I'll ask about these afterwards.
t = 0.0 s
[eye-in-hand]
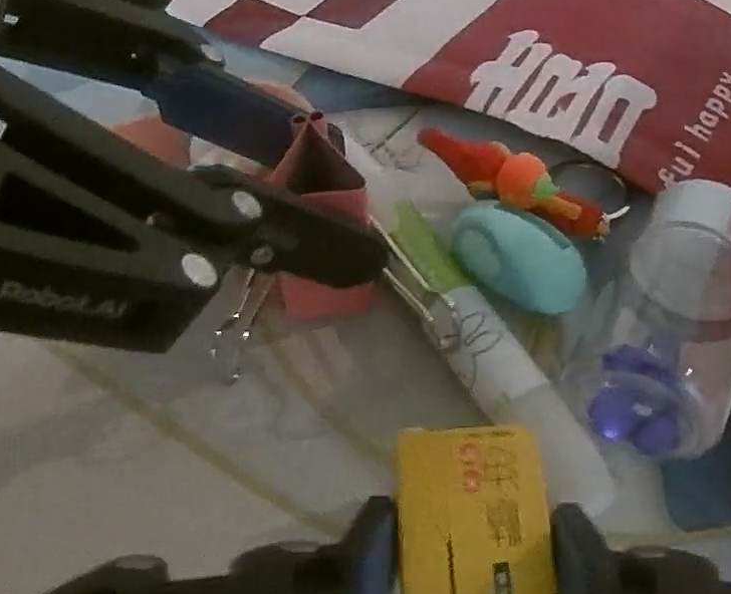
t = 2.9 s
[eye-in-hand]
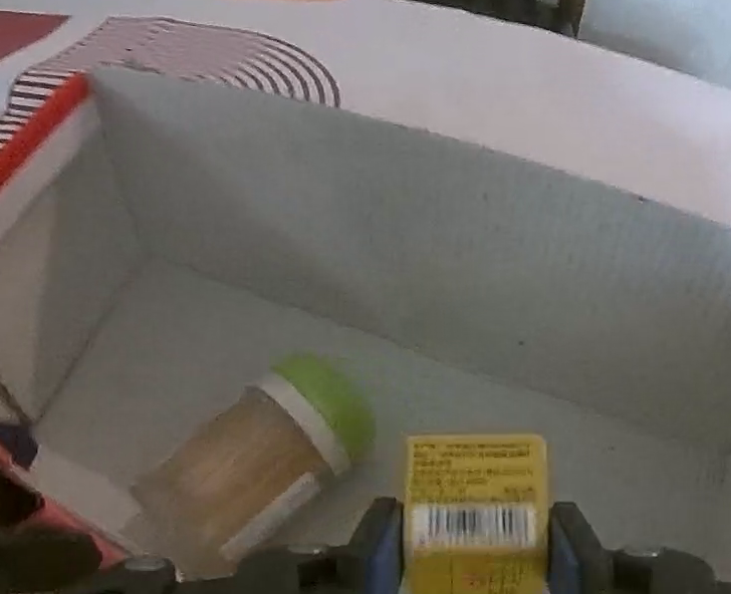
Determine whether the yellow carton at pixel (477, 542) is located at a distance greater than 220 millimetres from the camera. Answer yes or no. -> no
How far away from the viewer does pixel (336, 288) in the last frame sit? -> approximately 301 millimetres
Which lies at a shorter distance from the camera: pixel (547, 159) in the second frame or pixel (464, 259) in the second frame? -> pixel (464, 259) in the second frame
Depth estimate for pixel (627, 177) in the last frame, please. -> approximately 361 millimetres
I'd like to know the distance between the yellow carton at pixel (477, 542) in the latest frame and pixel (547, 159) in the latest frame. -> approximately 280 millimetres
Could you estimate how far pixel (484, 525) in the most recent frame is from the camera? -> approximately 129 millimetres
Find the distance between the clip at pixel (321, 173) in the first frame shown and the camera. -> approximately 179 millimetres
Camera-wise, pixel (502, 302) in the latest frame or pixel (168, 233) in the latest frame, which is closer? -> pixel (502, 302) in the latest frame
